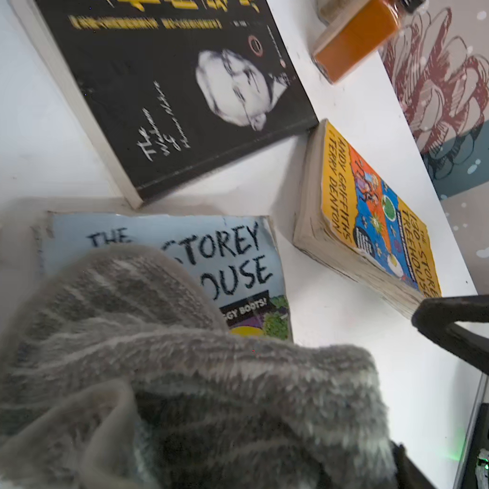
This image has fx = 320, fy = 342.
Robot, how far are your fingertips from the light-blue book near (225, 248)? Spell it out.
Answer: One hundred seventeen millimetres.
